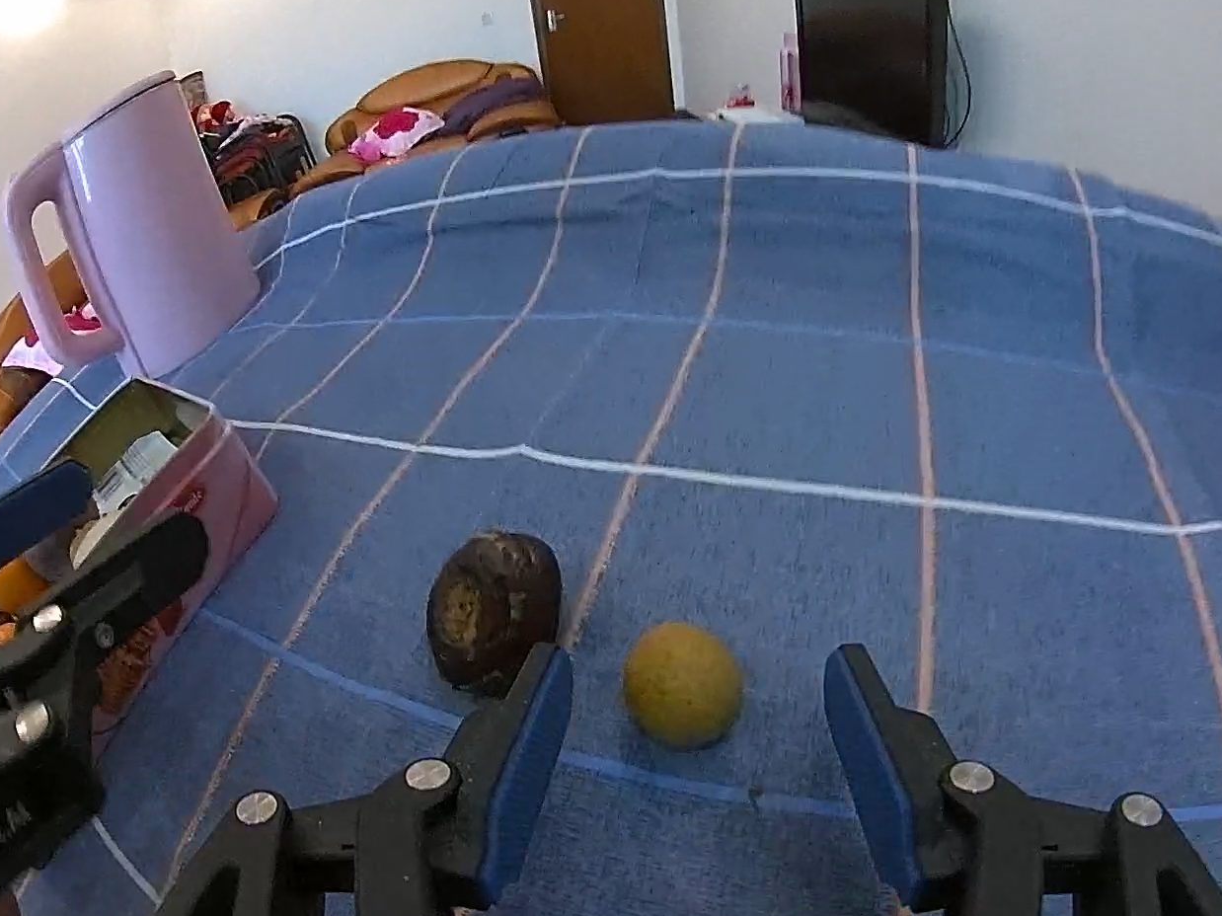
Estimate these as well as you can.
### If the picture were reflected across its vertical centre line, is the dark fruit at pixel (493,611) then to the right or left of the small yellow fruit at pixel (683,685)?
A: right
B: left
A

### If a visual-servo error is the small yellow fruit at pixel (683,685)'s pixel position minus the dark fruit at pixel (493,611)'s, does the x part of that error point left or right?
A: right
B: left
A

